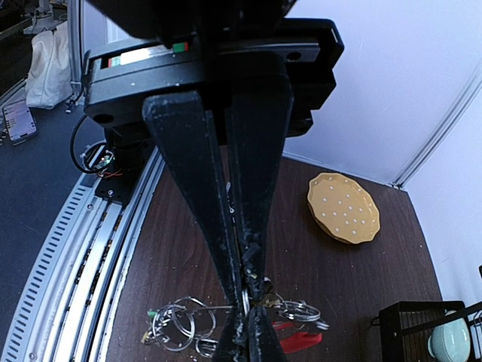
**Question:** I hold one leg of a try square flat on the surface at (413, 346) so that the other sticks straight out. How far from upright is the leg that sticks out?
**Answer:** around 1°

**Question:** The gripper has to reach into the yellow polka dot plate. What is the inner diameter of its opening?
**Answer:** around 7 inches

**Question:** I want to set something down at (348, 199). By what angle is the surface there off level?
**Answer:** around 2°

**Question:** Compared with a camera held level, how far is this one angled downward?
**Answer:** around 47°

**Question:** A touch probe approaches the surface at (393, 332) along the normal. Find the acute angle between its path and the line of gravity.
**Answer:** around 89°

